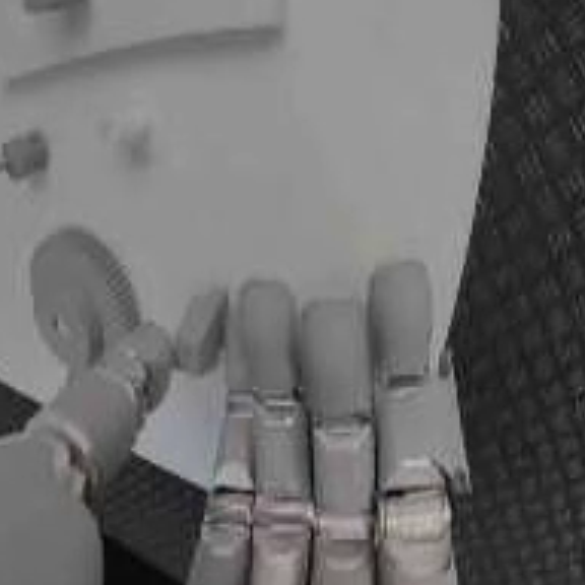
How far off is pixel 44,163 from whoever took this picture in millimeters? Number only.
144
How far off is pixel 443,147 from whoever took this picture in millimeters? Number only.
105
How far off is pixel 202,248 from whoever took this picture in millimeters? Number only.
139
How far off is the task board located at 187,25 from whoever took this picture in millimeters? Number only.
102
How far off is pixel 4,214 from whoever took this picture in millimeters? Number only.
168
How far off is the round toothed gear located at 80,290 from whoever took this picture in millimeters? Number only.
148
